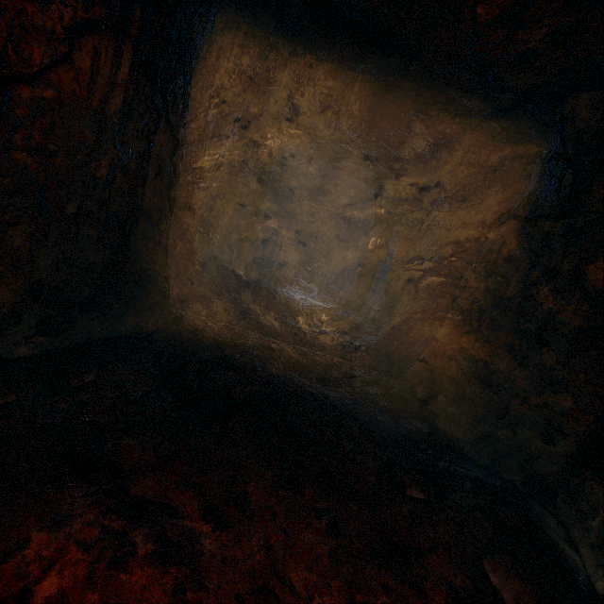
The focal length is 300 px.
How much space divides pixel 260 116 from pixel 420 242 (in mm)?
4862

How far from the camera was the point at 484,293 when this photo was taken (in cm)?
450

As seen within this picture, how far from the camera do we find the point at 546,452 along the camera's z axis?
324cm

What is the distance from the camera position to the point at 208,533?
2.11m

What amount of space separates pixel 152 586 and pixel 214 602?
0.37 meters

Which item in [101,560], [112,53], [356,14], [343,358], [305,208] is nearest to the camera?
[101,560]

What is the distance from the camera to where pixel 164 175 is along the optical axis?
418 centimetres

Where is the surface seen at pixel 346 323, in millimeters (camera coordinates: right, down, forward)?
(1213, 575, 8172)

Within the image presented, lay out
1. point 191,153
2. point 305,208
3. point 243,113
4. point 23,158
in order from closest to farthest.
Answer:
point 23,158 → point 191,153 → point 243,113 → point 305,208

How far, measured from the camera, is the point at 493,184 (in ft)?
17.6

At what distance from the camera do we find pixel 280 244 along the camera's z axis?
48.9ft

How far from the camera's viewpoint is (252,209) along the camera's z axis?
9453 millimetres

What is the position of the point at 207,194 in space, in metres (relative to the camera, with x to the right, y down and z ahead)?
(-2.05, -2.32, 6.54)

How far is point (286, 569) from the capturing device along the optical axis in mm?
2047

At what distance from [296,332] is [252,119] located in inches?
204

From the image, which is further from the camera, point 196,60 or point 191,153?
point 191,153

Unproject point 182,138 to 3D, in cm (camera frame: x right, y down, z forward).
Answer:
(-171, -234, 432)

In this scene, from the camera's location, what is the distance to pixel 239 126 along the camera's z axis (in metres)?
7.04

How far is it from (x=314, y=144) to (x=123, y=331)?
321 inches

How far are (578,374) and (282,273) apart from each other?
375 inches

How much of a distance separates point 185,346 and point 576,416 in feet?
15.1

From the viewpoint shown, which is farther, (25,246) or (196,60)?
(196,60)

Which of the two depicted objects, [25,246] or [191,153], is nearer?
[25,246]
